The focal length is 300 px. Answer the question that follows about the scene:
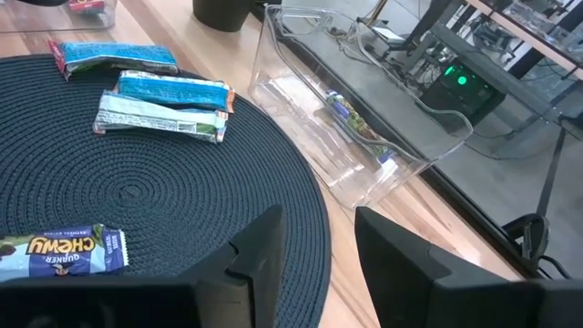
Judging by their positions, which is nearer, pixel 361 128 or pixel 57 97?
pixel 57 97

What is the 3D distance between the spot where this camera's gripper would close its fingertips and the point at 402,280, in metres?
0.04

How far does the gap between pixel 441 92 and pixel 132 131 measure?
2682mm

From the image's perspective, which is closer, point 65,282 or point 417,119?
point 65,282

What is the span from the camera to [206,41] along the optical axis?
43.8cm

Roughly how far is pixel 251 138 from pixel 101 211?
167mm

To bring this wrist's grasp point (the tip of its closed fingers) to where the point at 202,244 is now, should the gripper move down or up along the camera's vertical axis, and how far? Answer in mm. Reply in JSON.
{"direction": "down", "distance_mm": 46}

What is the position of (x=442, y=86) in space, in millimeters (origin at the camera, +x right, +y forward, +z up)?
(1257, 2473, 670)

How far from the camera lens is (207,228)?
0.25 m

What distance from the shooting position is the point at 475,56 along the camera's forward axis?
2.39 meters

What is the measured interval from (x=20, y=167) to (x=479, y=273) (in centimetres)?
29.7

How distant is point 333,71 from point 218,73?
0.19m

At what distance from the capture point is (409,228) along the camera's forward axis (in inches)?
13.96

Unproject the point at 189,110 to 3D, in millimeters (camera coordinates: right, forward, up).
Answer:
(-105, 303, 56)

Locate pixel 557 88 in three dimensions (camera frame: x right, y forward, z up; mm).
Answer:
(2214, 2457, 645)

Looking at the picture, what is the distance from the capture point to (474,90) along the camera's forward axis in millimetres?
2321

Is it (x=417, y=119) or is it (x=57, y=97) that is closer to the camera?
(x=57, y=97)

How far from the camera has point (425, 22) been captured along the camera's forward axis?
2.73 meters

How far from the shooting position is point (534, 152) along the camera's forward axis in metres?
2.94

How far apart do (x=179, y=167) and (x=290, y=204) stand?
0.372ft

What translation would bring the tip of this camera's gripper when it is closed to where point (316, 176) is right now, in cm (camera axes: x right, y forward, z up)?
(1.8, 23.8, 0.6)

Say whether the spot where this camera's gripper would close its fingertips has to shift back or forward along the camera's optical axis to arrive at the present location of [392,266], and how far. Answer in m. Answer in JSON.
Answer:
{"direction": "back", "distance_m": 0.033}

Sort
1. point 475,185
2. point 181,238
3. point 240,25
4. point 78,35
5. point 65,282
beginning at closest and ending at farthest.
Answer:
point 65,282 → point 181,238 → point 78,35 → point 240,25 → point 475,185

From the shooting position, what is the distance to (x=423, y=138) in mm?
467

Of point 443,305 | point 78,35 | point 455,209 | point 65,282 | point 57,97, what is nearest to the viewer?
point 65,282

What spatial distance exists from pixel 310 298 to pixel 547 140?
3919 mm

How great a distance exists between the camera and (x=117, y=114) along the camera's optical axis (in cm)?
26.9
